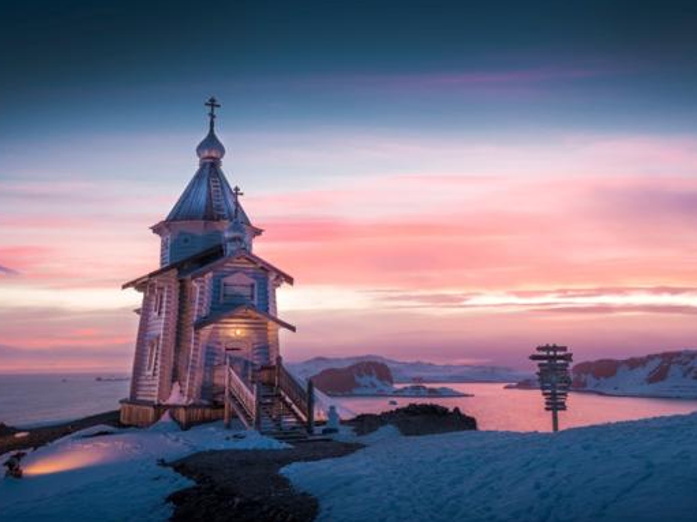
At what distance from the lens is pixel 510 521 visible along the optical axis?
9.93 meters

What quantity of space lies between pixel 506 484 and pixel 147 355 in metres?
25.0

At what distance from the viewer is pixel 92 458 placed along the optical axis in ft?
61.7

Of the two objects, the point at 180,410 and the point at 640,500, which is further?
the point at 180,410

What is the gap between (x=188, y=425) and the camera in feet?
89.2

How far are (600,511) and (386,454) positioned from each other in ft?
24.8

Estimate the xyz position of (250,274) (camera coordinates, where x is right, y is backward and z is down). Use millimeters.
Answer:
(-5094, -30134, 716)

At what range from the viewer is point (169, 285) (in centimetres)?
3099

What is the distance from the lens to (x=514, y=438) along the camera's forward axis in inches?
621

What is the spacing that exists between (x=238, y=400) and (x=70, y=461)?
317 inches

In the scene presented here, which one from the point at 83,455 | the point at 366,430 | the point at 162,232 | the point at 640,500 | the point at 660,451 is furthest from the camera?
the point at 162,232

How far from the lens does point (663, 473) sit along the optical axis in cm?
1037

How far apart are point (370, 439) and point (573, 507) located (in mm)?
13063

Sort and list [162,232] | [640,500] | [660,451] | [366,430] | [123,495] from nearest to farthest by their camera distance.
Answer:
1. [640,500]
2. [660,451]
3. [123,495]
4. [366,430]
5. [162,232]

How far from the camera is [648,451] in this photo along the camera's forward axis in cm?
1165

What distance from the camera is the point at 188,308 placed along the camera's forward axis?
30198 millimetres

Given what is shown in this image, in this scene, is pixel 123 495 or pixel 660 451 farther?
pixel 123 495

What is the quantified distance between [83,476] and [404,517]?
10524 millimetres

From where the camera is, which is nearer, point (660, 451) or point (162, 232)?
point (660, 451)

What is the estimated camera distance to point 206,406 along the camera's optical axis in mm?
27544

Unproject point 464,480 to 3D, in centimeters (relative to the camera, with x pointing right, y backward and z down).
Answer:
(243, -1249, 464)

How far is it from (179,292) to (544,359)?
60.2ft

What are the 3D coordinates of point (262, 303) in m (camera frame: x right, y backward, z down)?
(-4.47, -30.24, 2.20)
